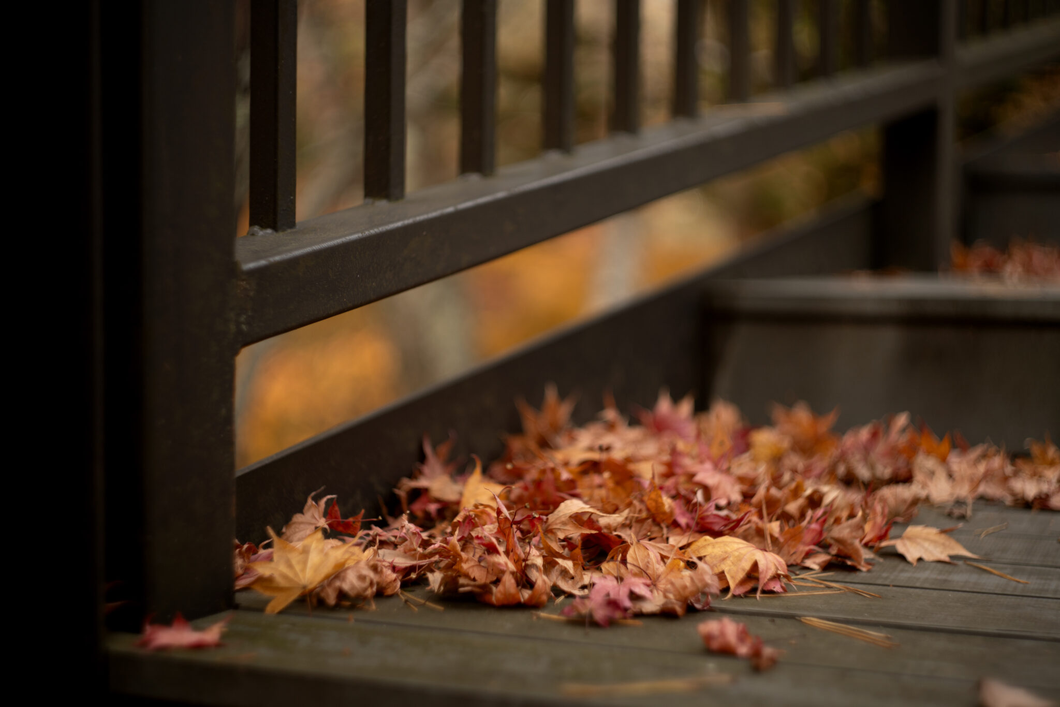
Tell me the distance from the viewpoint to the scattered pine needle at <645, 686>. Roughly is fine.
around 27 inches
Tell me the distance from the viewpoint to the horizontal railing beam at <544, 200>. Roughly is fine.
around 42 inches
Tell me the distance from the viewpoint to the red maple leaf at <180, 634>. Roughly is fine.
around 29 inches
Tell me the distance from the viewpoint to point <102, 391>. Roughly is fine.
around 29 inches
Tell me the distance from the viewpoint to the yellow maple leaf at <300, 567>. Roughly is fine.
around 31 inches
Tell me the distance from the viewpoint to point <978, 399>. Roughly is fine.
around 55 inches
